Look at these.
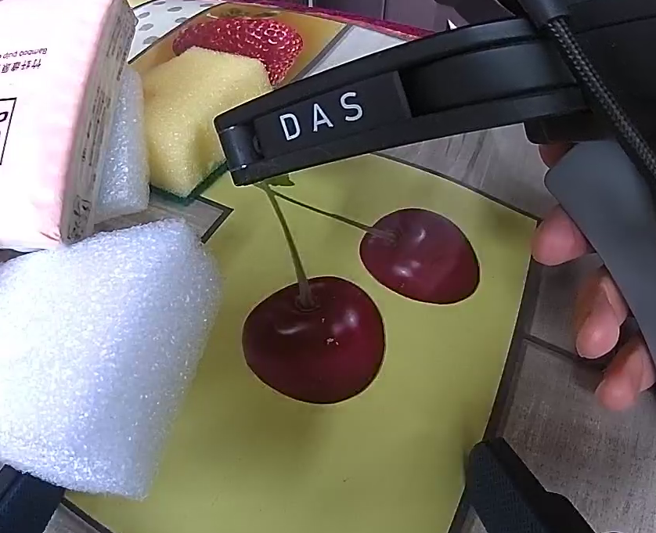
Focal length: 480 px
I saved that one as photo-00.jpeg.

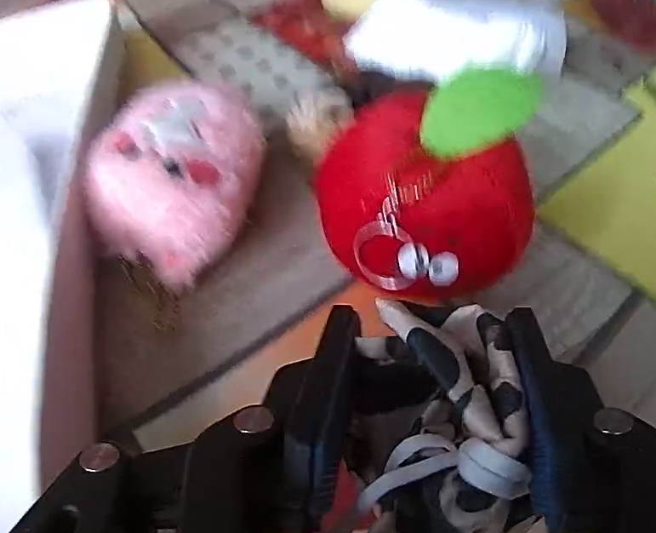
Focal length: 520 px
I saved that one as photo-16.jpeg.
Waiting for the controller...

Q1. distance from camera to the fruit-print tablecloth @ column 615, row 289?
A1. 16.3 cm

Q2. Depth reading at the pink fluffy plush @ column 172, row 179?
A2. 16.0 cm

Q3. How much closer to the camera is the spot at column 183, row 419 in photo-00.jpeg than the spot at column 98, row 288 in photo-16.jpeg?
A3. 7.2 cm

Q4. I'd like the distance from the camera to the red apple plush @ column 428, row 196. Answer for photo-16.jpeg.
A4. 13.8 cm

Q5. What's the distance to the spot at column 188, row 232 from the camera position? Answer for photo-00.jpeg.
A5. 10.8 cm

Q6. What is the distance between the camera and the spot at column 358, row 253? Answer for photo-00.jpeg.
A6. 14.8 cm

